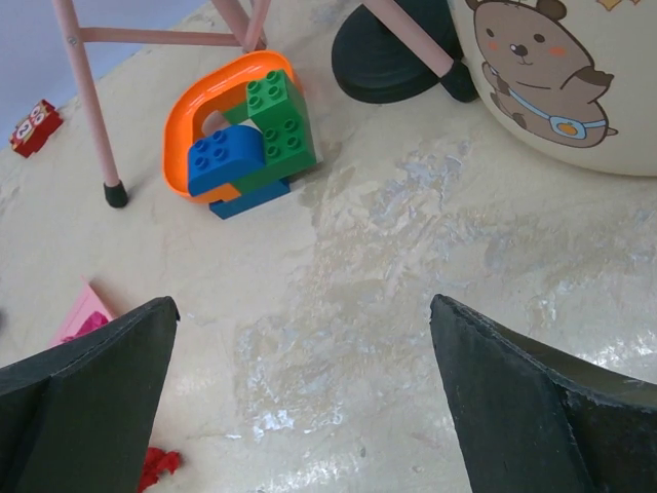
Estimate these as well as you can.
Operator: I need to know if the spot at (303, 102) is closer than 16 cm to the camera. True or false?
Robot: False.
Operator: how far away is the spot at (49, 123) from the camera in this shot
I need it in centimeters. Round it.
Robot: 54 cm.
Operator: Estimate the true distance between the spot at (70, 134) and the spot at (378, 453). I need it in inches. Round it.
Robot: 20 in.
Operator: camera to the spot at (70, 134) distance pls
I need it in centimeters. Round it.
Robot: 53 cm.
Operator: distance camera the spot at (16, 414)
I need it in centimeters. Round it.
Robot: 6 cm.
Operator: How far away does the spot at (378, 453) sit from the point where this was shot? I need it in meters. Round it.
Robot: 0.25 m.
